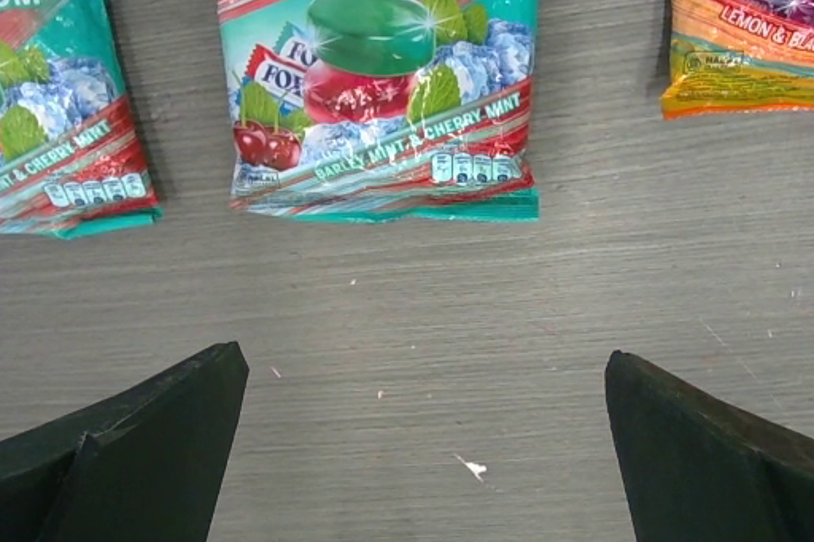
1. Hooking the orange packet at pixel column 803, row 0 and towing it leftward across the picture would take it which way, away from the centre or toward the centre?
toward the centre
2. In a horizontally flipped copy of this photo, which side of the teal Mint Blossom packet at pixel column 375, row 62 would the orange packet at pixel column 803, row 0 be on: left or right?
left
